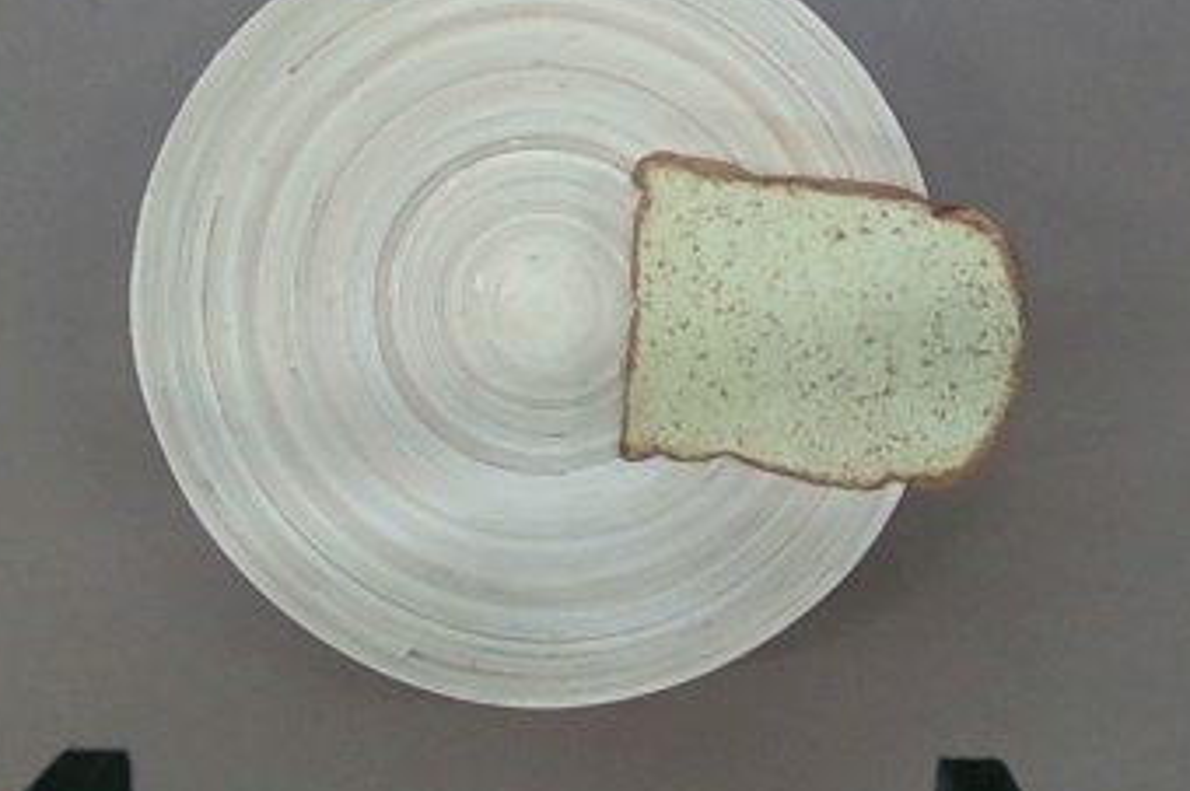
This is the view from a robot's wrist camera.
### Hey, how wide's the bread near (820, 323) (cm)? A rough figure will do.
14cm.

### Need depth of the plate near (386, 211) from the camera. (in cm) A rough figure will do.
52cm.

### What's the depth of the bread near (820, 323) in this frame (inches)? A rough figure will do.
19in.

